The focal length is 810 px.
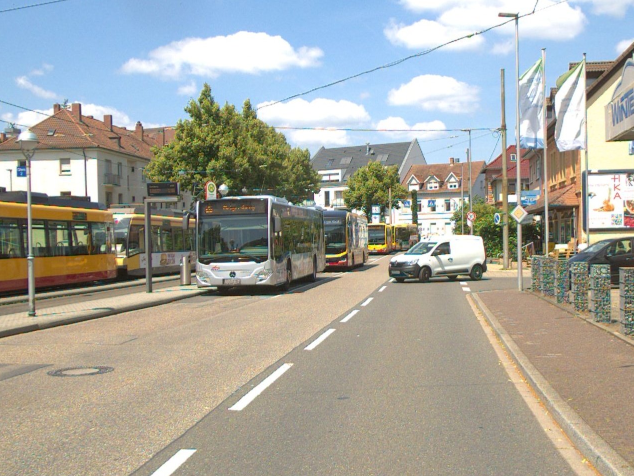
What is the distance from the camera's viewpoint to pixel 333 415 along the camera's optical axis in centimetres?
716

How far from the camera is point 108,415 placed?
23.9ft

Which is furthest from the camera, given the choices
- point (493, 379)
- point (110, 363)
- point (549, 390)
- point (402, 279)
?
point (402, 279)

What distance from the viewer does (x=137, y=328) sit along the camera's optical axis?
1518 centimetres

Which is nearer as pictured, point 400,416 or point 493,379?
point 400,416

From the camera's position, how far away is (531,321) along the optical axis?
49.0ft

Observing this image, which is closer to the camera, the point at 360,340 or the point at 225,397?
the point at 225,397

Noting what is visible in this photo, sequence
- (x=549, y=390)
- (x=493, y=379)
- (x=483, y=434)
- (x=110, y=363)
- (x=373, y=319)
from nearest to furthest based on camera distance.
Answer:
(x=483, y=434)
(x=549, y=390)
(x=493, y=379)
(x=110, y=363)
(x=373, y=319)

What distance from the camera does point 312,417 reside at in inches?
278

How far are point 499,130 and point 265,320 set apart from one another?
2923 centimetres

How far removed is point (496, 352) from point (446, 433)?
210 inches

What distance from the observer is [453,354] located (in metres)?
11.3

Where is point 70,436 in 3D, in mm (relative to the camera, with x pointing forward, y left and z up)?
(6561, 1971, -1516)

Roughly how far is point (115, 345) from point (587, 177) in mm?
31394

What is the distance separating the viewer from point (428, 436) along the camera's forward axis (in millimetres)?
6447

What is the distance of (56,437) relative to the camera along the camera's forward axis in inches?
253

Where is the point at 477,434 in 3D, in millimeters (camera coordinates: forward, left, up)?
(6492, -1306, -1524)

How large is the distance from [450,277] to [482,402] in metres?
26.8

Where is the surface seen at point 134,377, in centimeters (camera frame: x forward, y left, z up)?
(946, 211, -154)

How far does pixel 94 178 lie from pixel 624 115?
63885 mm

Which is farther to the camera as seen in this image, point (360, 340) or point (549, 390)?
point (360, 340)

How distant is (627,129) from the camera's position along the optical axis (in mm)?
16729

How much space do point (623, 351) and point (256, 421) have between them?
5758 millimetres
